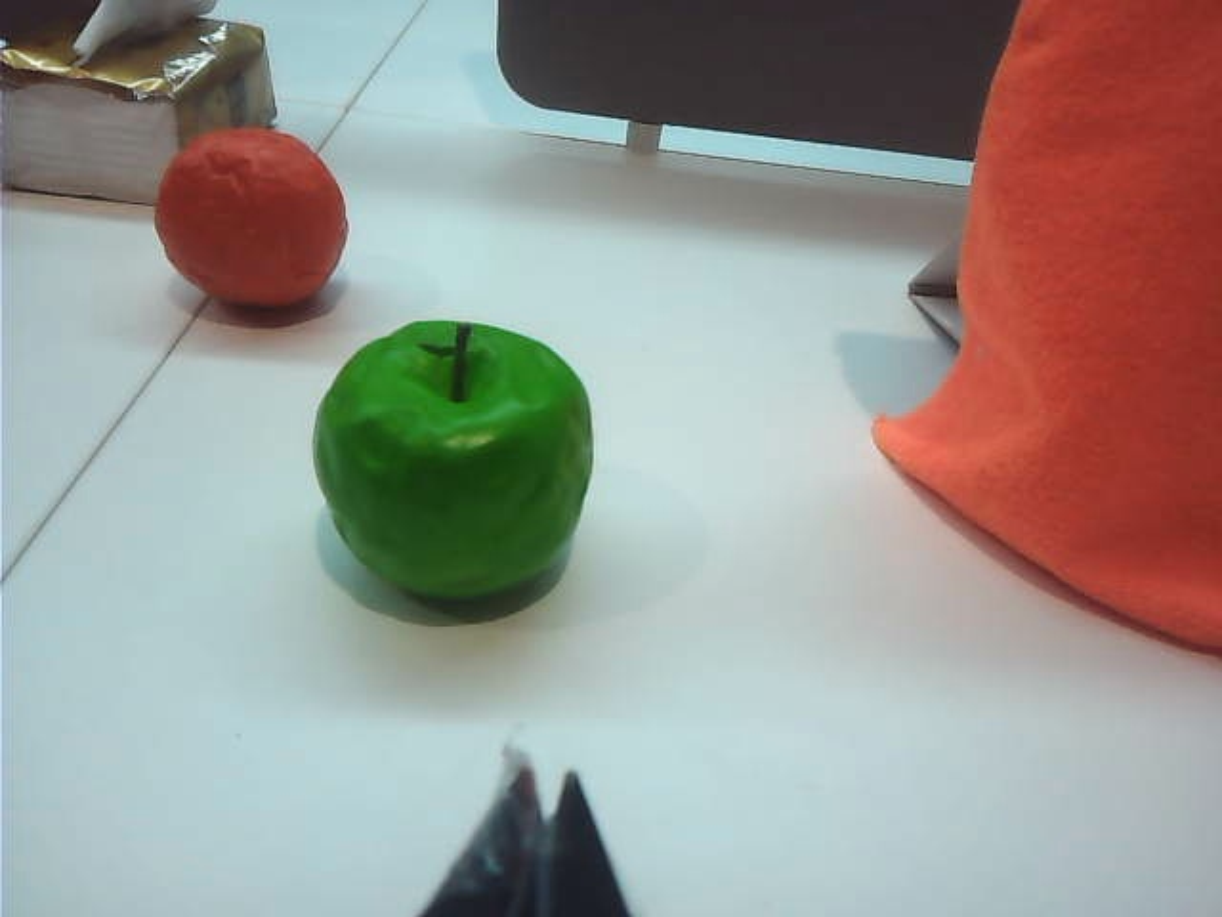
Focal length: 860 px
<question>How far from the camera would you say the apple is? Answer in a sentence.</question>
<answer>The distance between the lens and the apple is 22.3 centimetres.</answer>
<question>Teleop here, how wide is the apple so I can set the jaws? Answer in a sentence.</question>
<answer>To fit around the apple, the fingers should spread 7.8 centimetres.</answer>
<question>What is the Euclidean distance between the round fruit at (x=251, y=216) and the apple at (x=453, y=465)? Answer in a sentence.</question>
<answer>Measured in 3D, the distance from the round fruit to the apple is 18.4 centimetres.</answer>
